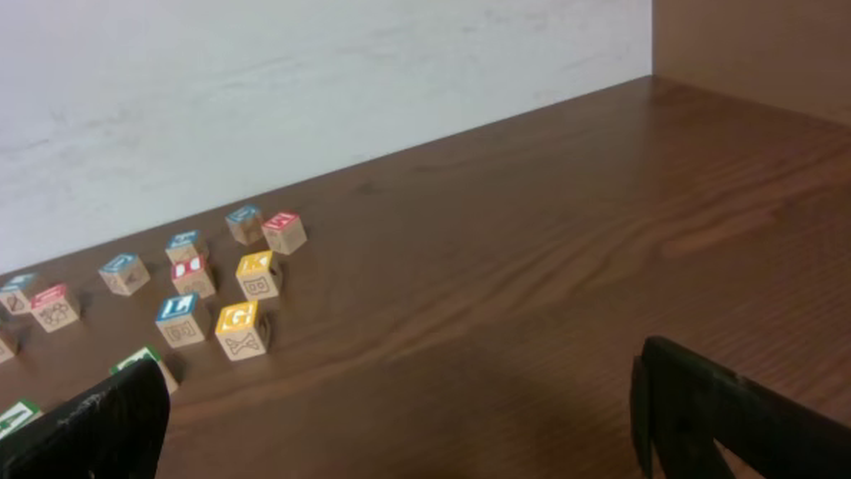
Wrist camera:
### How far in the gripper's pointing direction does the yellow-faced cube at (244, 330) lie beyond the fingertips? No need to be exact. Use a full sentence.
The approach-axis offset between the TCP and the yellow-faced cube at (244, 330) is 21 cm.

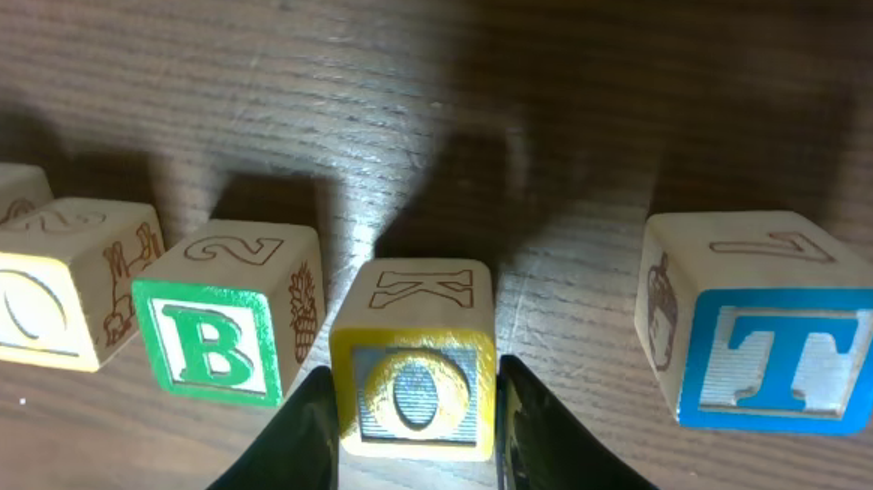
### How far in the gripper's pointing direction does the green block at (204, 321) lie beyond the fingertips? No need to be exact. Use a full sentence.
The approach-axis offset between the TCP and the green block at (204, 321) is 1 cm.

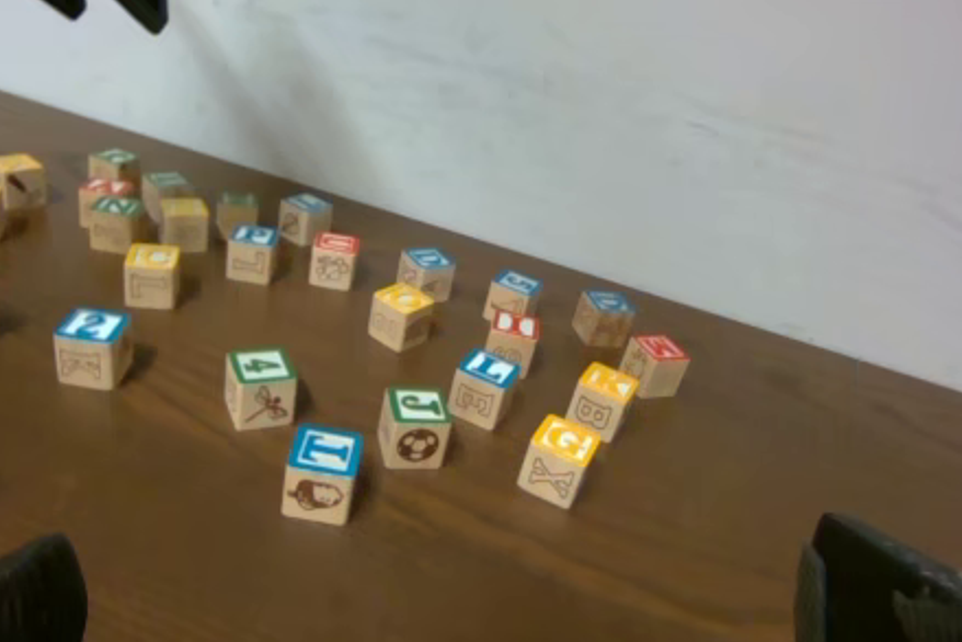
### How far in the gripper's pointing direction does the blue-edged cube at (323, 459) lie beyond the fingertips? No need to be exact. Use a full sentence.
The approach-axis offset between the TCP and the blue-edged cube at (323, 459) is 19 cm.

